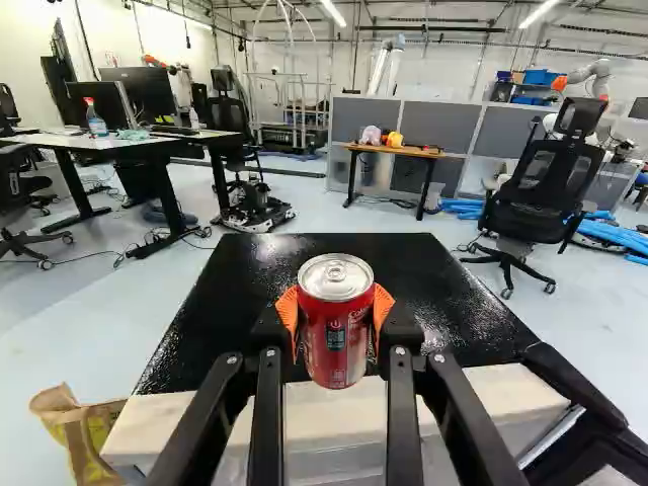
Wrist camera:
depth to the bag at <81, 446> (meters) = 0.674
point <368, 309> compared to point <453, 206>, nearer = point <368, 309>
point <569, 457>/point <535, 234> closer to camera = point <569, 457>
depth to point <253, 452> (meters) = 0.084
